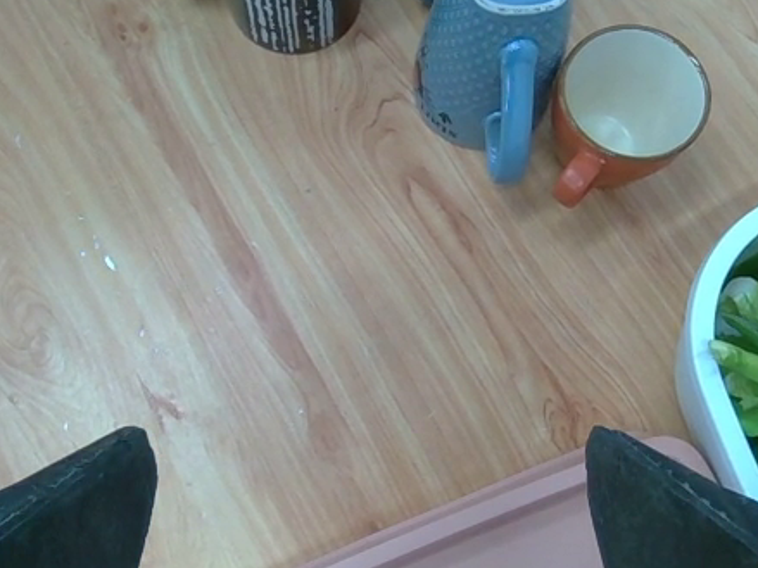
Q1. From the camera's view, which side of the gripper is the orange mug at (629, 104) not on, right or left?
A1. Left.

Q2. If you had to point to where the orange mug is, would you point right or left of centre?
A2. Right.

